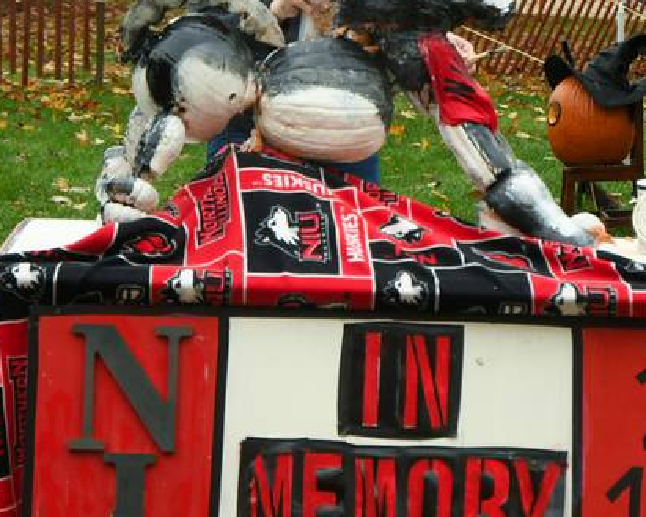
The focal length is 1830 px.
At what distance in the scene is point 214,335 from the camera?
3.41m

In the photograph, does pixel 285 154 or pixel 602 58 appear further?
pixel 602 58

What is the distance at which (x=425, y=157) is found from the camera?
33.0ft

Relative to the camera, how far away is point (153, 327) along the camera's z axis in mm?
3402

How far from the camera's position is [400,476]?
3.43 meters

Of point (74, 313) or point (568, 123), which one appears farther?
point (568, 123)

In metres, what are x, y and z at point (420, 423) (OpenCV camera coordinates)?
(0.18, 0.31, 3.43)

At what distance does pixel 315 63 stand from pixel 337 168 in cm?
23

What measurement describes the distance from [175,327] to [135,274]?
0.40 feet

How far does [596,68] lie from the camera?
8317 millimetres

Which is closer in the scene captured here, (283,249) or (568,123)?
(283,249)

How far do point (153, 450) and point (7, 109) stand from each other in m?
8.11

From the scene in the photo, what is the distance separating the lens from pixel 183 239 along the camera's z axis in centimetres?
349

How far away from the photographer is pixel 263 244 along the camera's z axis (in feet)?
11.3

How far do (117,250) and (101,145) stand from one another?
275 inches

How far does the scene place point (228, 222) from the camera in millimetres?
3484

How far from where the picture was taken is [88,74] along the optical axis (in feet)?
41.0

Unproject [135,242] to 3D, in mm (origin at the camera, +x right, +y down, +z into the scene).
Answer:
(-352, -30, 3461)

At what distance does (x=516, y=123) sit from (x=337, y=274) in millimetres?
8239

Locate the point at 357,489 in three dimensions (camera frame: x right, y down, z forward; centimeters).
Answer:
(7, 43, 344)

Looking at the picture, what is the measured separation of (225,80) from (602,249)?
82cm
